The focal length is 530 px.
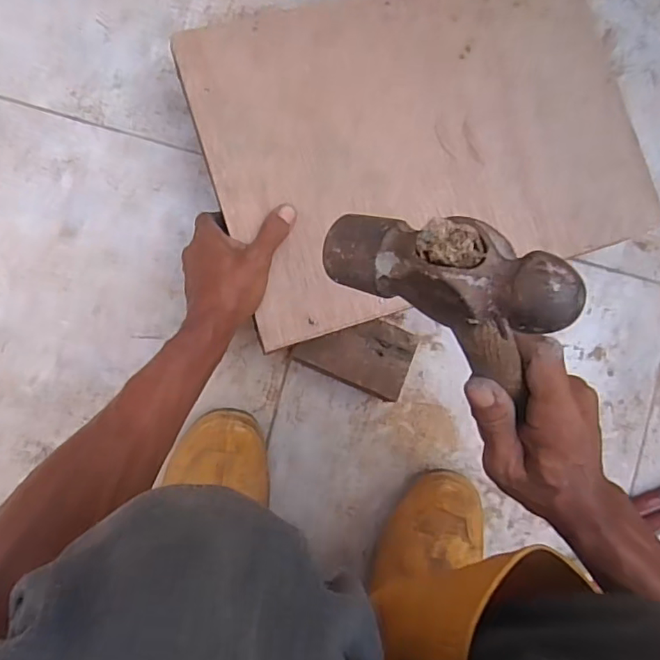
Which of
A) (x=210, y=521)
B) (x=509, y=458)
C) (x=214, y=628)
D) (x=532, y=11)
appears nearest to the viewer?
(x=214, y=628)

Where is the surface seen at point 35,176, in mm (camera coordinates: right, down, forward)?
(-298, -156, 528)

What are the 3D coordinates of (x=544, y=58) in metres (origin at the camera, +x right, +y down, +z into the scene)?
(0.207, -0.263, 0.506)

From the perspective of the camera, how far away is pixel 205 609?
5.95 inches

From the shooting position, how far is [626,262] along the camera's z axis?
0.586 metres

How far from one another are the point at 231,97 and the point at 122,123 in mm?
148

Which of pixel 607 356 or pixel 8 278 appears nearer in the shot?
pixel 8 278

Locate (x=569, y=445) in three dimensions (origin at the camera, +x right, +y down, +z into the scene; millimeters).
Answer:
(130, 62, 293)

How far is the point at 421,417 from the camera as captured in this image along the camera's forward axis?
57.2 centimetres

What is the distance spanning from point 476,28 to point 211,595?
1.741ft

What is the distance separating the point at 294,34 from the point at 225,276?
0.234 metres

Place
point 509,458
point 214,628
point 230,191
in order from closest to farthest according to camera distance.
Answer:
point 214,628 < point 509,458 < point 230,191

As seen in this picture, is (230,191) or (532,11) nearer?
(230,191)

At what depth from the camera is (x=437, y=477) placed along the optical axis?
0.537 m

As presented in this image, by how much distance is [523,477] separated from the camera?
1.008 feet

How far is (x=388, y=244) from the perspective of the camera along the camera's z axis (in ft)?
0.807

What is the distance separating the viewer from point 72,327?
0.537 metres

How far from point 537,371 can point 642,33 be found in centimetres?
52.0

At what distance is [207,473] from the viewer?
50.1cm

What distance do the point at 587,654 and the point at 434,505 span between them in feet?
1.045

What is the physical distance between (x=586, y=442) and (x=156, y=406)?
0.268 meters

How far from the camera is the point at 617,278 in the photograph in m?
0.586

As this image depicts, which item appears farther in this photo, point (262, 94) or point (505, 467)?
point (262, 94)
